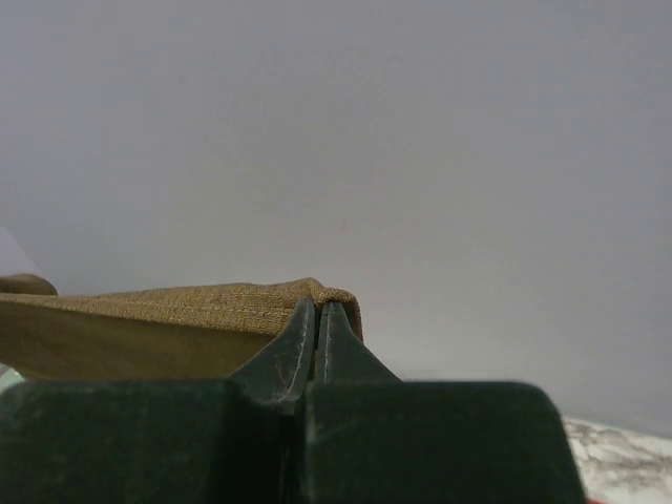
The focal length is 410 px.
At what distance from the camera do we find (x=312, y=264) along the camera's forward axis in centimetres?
55.1

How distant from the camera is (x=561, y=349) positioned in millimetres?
524

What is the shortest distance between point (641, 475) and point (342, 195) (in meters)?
0.545

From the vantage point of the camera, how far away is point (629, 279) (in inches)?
16.53

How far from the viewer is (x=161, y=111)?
1.466ft

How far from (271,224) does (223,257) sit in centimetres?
12.1

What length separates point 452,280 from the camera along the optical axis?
0.495 metres

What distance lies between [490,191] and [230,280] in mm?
405

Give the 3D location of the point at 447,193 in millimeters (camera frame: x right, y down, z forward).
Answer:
(109, -61, 413)

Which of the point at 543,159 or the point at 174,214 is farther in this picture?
the point at 174,214

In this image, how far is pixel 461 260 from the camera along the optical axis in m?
0.469

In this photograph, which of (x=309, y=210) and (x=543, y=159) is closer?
(x=543, y=159)

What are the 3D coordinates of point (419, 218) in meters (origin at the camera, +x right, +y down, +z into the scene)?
(0.087, -0.038, 0.446)

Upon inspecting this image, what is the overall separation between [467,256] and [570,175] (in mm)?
137

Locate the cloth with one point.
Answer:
[156, 313]

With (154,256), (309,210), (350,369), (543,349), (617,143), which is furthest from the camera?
(154,256)

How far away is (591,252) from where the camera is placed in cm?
41.0

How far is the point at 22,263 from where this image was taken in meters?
0.778
